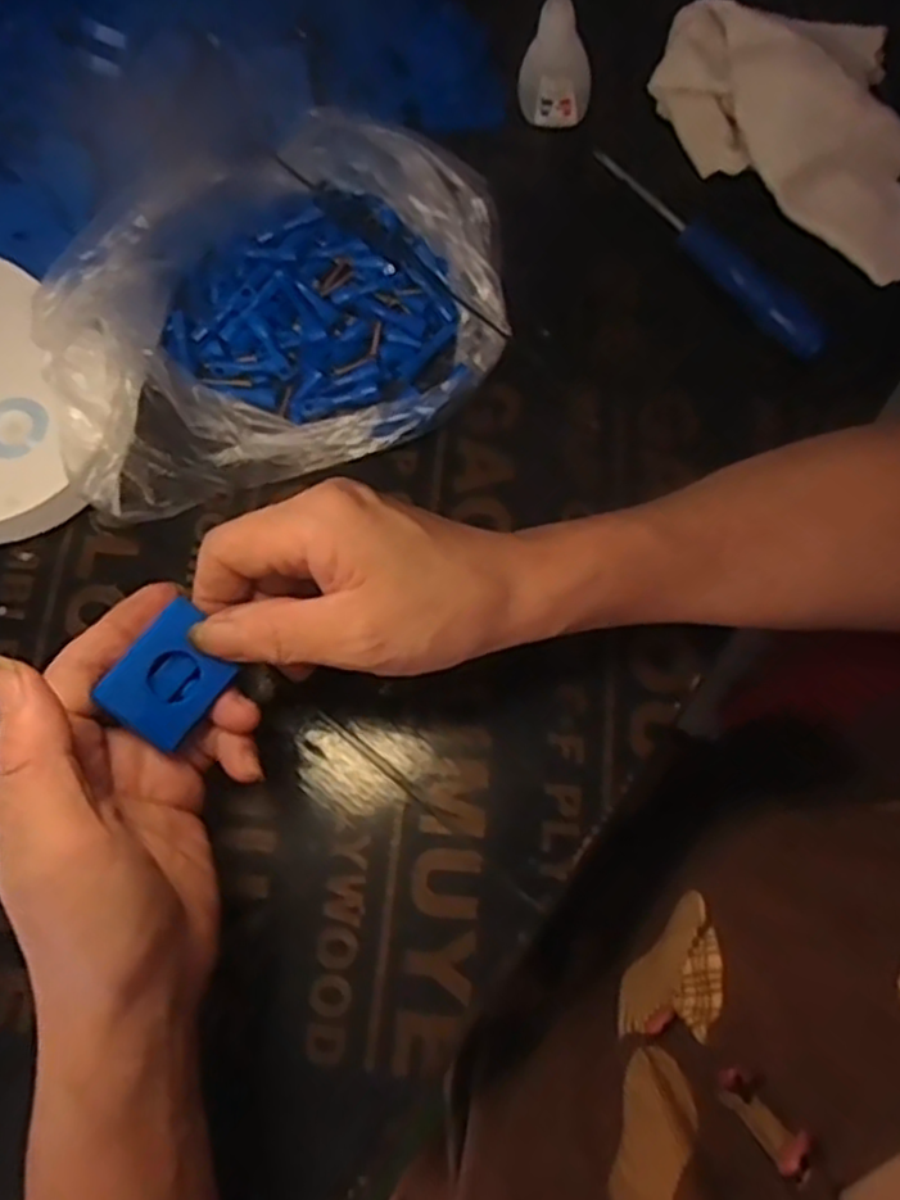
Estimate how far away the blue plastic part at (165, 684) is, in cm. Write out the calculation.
Opposite edges: (201, 613), (108, 717)
Real size across the view ≈ 4.8 cm
Apparent size = √((201 - 108)² + (717 - 613)²) = 140 px
Focal length ≈ 880 px
Distance from the camera = focal length · real size / apparent size = 880 · 4.8 / 140 = 30.2 cm
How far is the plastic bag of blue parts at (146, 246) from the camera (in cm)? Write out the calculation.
Opposite edges: (45, 372), (497, 236)
Real size across the view ≈ 20.9 cm
Apparent size = √((497 - 45)² + (372 - 236)²) = 472 px
Distance from the camera = focal length · real size / apparent size = 880 · 20.9 / 472 = 39.0 cm
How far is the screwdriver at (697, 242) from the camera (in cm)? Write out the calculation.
Opposite edges: (600, 150), (809, 359)
Real size across the view ≈ 14.0 cm
Apparent size = √((809 - 600)² + (359 - 150)²) = 296 px
Distance from the camera = focal length · real size / apparent size = 880 · 14.0 / 296 = 41.6 cm
